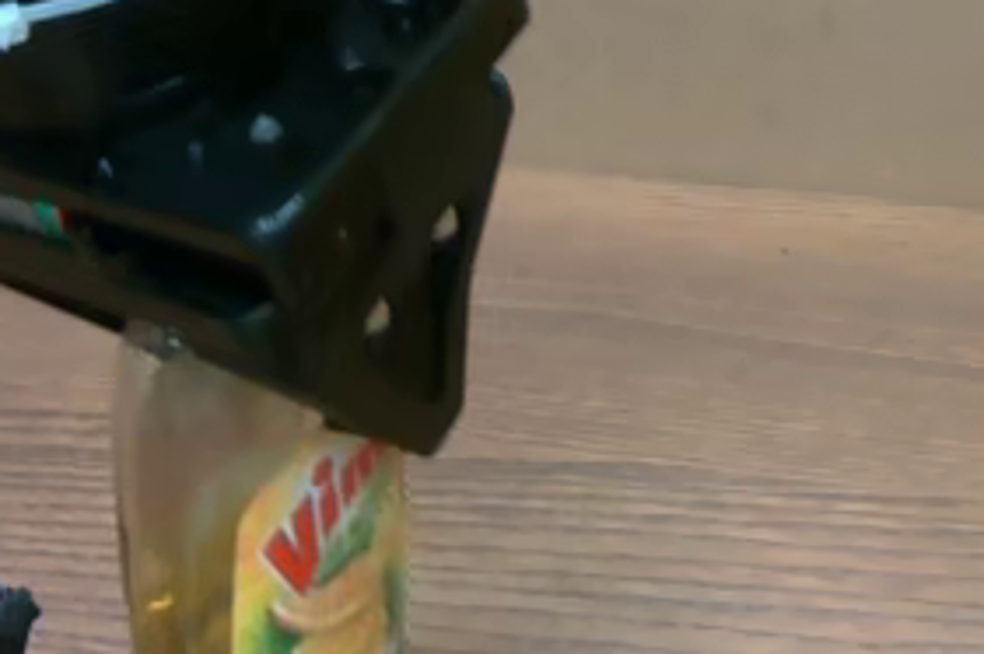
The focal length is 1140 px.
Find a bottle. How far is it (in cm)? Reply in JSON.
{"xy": [264, 501], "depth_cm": 20.0}
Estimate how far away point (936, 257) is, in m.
0.564
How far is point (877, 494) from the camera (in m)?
0.397
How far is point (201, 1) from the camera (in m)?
0.146
